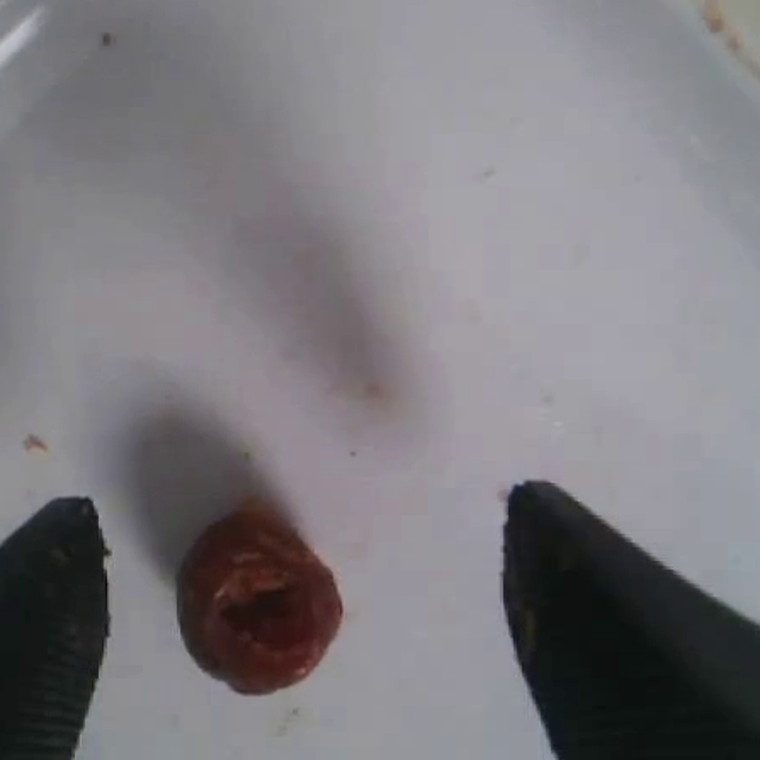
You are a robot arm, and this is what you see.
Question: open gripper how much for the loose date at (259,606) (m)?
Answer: 0.025 metres

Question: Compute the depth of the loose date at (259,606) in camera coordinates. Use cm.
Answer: 13.0 centimetres

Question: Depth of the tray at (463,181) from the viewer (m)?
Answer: 0.140 metres

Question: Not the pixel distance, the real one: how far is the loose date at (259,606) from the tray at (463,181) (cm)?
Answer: 7.6 centimetres

